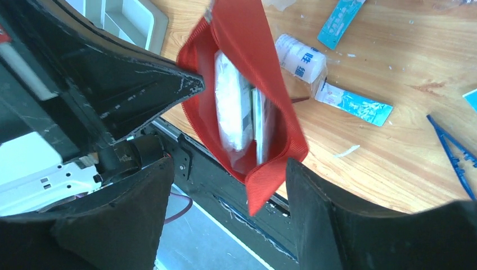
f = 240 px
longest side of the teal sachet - 0.075 m
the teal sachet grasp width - 0.021 m
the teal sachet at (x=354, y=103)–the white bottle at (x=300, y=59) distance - 0.074 m
